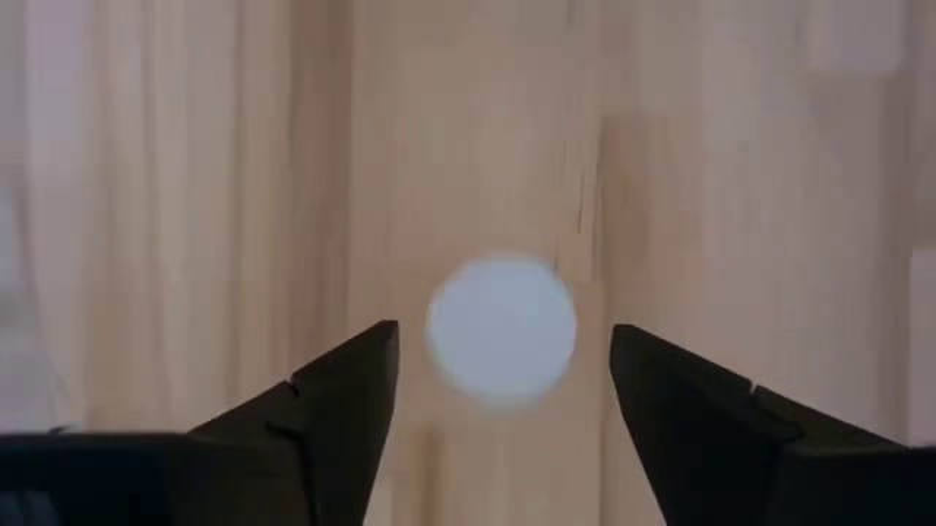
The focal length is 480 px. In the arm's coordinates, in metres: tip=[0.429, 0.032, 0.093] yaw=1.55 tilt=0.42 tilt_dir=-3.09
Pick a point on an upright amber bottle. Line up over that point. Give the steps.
Upright amber bottle: at (502, 328)
Where the gripper would land: (509, 339)
Gap right in the image ~ -0.002 m
Gap up in the image ~ 0.003 m
Image right, in the arm's axes = (cos(yaw), sin(yaw)) = (cos(1.55), sin(1.55)) = (0.021, 1.000)
Image up, in the arm's axes = (-sin(yaw), cos(yaw)) = (-1.000, 0.021)
Move = gap right * image right + gap up * image up = -0.002 * (0.021, 1.000) + 0.003 * (-1.000, 0.021) = (-0.003, -0.002) m
Goal = tip + move = (0.429, 0.032) + (-0.003, -0.002) = (0.426, 0.030) m
Distance to move = sqrt((-0.003)**2 + (-0.002)**2) = 0.004 m
Lined up to begin with (within 0.02 m)? 0.004 < 0.02, so yes
